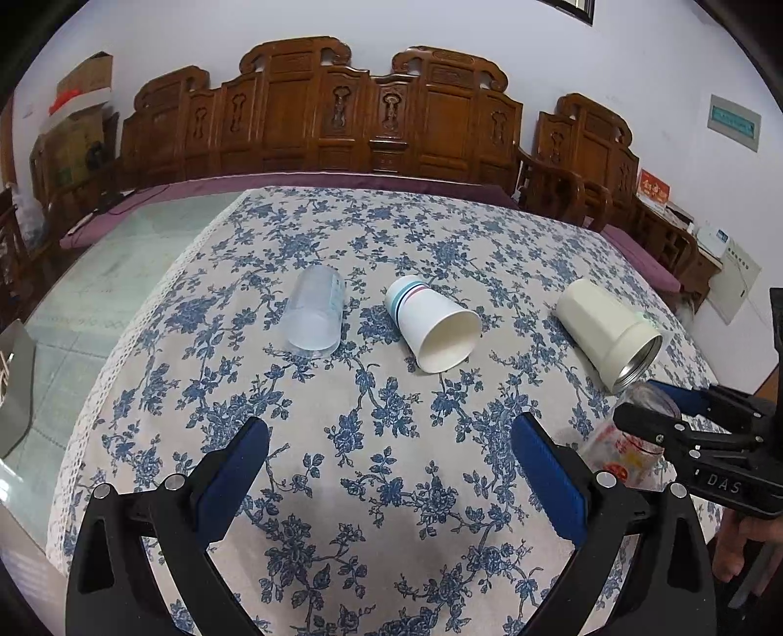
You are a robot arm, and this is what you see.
### need width of the white paper cup
Options: 2.1 centimetres | 3.5 centimetres | 5.9 centimetres
5.9 centimetres

### How long is the white paper cup in actual size?
Options: 10.0 centimetres | 19.5 centimetres | 5.1 centimetres
10.0 centimetres

### How far would I have to move to get from the cream steel tumbler located at (610, 334) to the white paper cup located at (434, 329) in a straight line?
Options: 37.8 centimetres | 20.4 centimetres | 70.1 centimetres | 11.0 centimetres
20.4 centimetres

